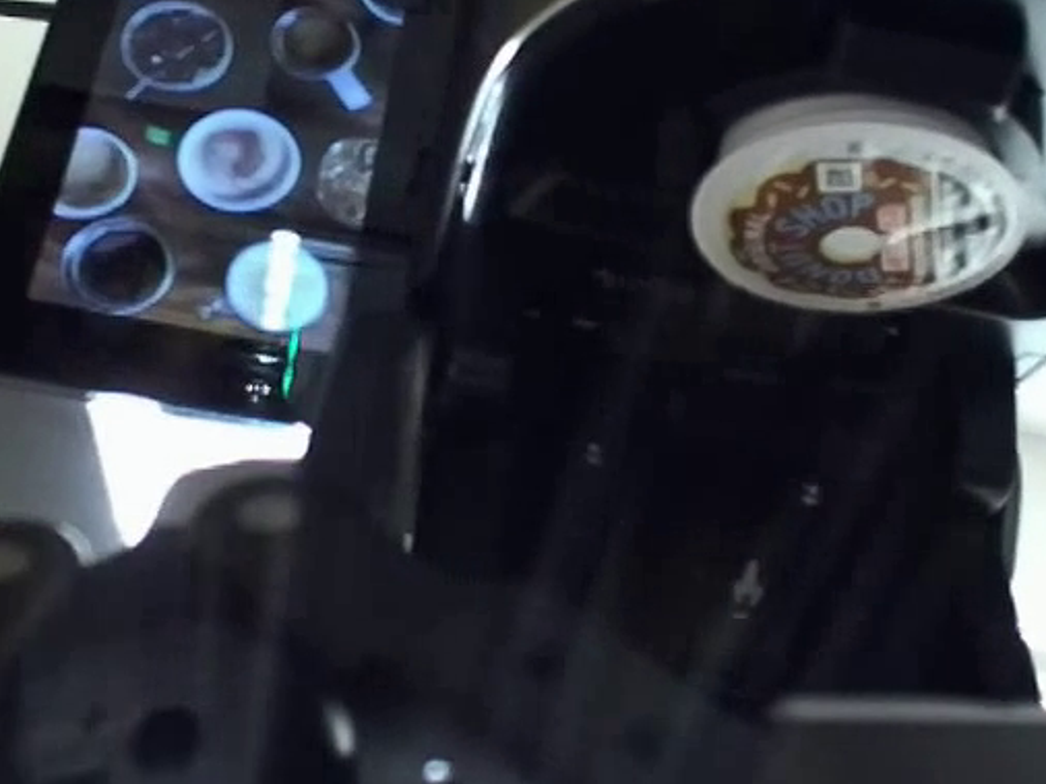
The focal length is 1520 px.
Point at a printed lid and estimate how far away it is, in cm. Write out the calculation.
Pixel: (858, 205)
Opposite edges: (699, 184), (1027, 231)
Size in pixels = √((1027 - 699)² + (231 - 184)²) = 331 px
Actual size ≈ 5.0 cm
Depth = focal length × actual size / size in pixels = 1520 × 5.0 / 331 = 23.0 cm
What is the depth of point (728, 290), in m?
0.275
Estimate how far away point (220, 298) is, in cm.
27.8
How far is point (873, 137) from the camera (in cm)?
21.5
